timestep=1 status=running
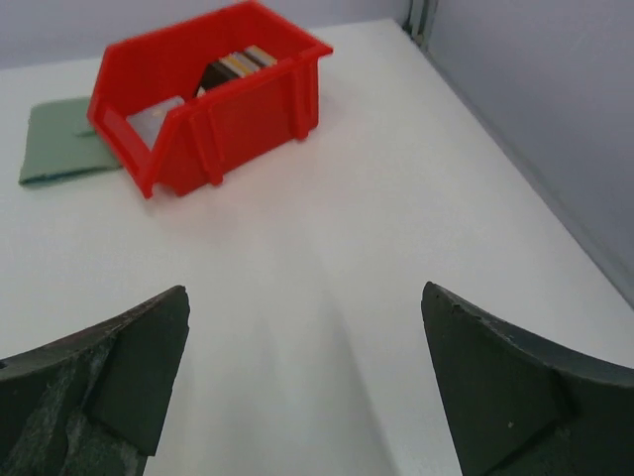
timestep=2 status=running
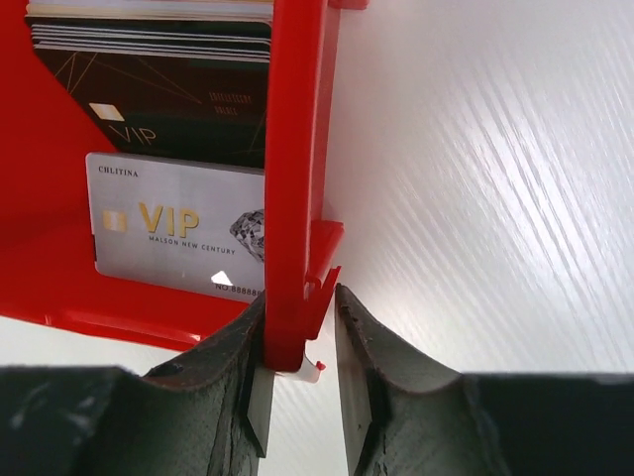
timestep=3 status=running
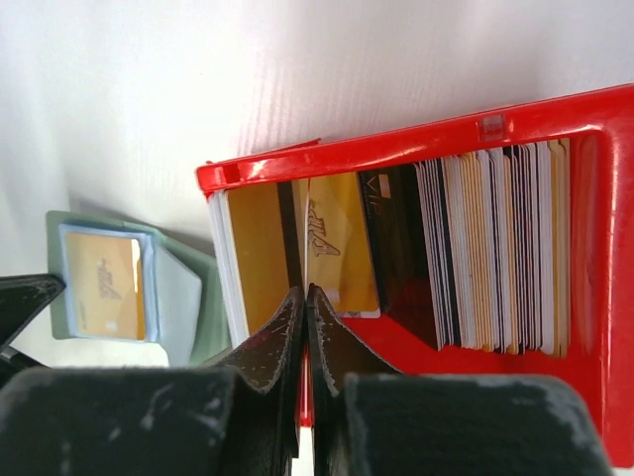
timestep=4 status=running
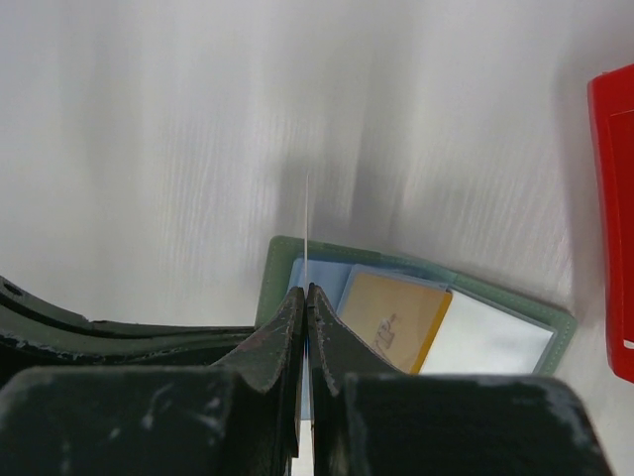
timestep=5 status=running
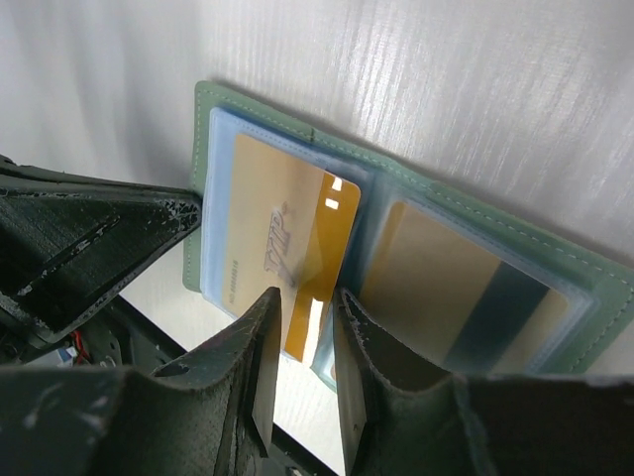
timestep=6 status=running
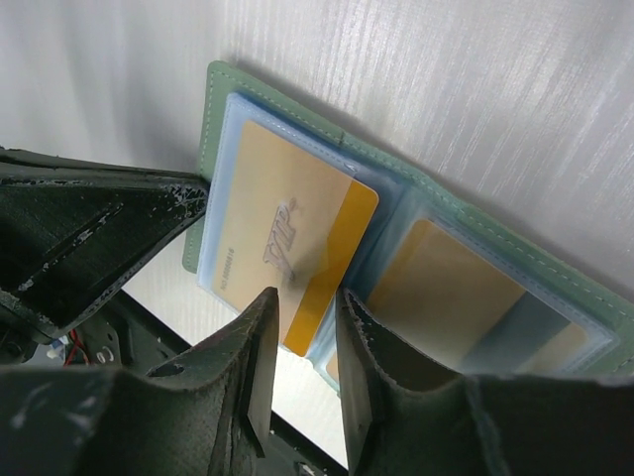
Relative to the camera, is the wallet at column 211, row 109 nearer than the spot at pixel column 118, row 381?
No.
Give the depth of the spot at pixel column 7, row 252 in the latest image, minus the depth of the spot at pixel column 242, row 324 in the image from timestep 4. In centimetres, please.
-12.7 centimeters.
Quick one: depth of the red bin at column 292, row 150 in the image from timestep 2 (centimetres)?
Roughly 8.3 centimeters.
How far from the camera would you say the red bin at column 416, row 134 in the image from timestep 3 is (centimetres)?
Roughly 11.5 centimeters.
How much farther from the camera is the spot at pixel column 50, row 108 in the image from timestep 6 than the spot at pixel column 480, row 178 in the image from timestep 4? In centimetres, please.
4.1 centimeters.
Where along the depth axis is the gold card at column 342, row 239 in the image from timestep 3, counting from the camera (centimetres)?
Roughly 20.6 centimeters.
